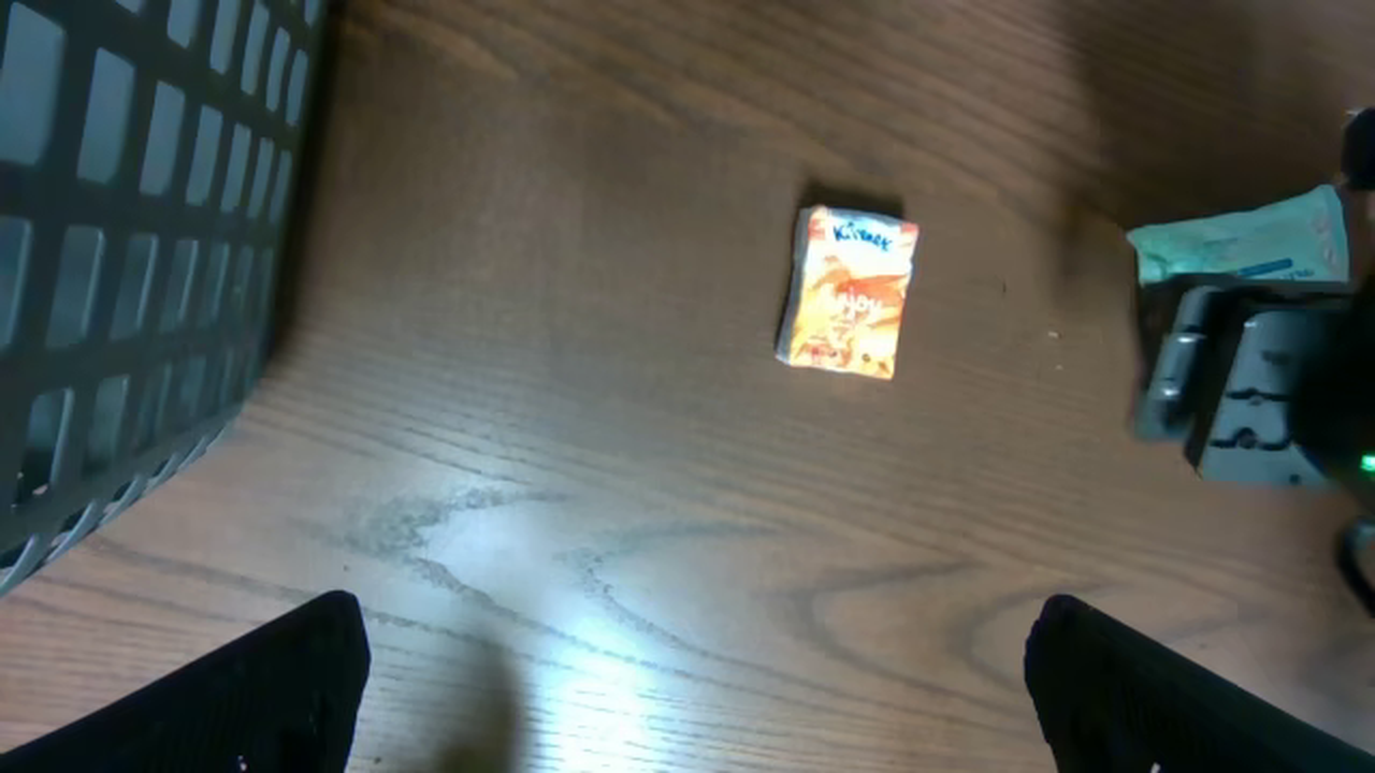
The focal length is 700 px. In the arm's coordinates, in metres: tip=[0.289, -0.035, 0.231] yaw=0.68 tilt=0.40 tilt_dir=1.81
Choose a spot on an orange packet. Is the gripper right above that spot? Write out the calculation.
Orange packet: pixel (851, 290)
Spot straight below the gripper: (599, 408)
Error right in the image ~ 0.110 m
Error up in the image ~ 0.056 m
Image right, in the arm's axes = (cos(yaw), sin(yaw)) = (cos(0.68), sin(0.68)) = (0.778, 0.629)
Image up, in the arm's axes = (-sin(yaw), cos(yaw)) = (-0.629, 0.778)
Move = error right * image right + error up * image up = 0.110 * (0.778, 0.629) + 0.056 * (-0.629, 0.778) = (0.050, 0.113) m
Goal = tip + move = (0.289, -0.035) + (0.050, 0.113) = (0.339, 0.078) m
Distance to move = sqrt(0.050**2 + 0.113**2) = 0.124 m
Lined up (within 0.02 m)? 0.124 >= 0.02, so no
